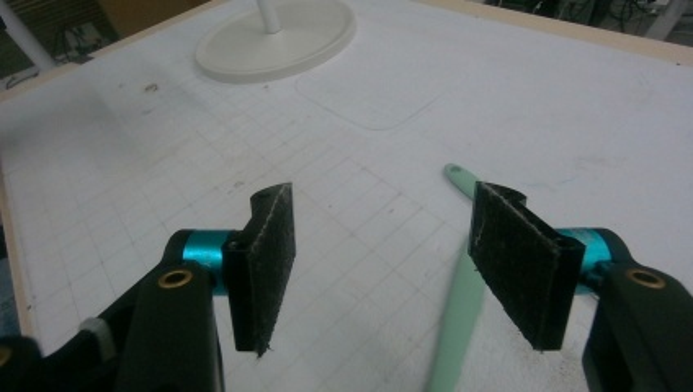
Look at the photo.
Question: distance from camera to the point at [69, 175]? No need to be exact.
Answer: Roughly 335 millimeters.

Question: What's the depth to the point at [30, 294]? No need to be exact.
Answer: It's 248 millimeters away.

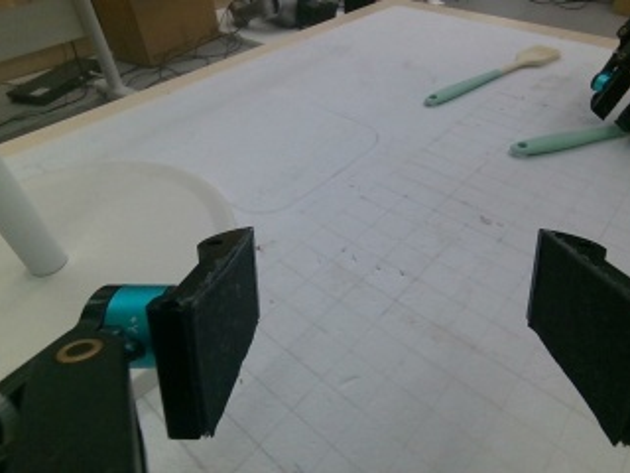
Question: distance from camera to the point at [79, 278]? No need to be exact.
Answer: Roughly 242 millimeters.

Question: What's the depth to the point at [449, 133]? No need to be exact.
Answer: It's 352 millimeters away.

